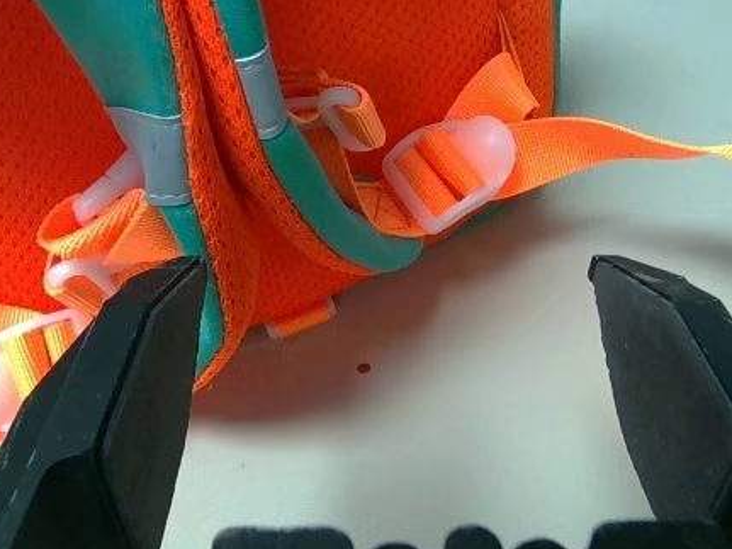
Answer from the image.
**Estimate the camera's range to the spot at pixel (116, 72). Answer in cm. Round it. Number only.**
13

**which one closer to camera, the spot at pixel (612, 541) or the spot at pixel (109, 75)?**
spot at pixel (612, 541)

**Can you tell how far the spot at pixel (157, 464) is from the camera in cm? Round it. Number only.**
10

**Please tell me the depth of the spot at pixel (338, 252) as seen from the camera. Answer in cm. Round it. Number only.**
18

